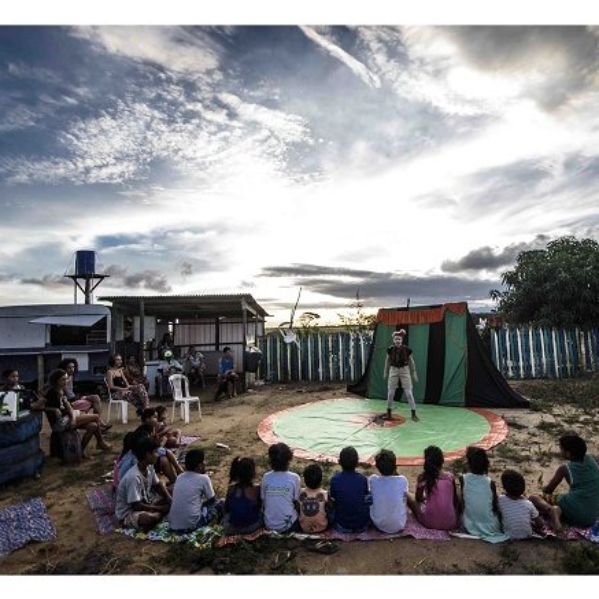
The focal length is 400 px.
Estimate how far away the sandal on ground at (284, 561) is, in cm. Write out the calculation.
Edge pixels: (272, 570), (291, 550)
Actual span: about 19.9 cm
Apparent span = sqrt((291 - 272)^2 + (570 - 550)^2) = 28 px
Distance from the camera = focal length * actual span / apparent span = 400 * 19.9 / 28 = 284.3 cm
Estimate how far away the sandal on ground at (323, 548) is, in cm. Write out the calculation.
Edge pixels: (305, 547), (338, 548)
Actual span: about 24.2 cm
Apparent span = sqrt((338 - 305)^2 + (548 - 547)^2) = 33 px
Distance from the camera = focal length * actual span / apparent span = 400 * 24.2 / 33 = 293.3 cm
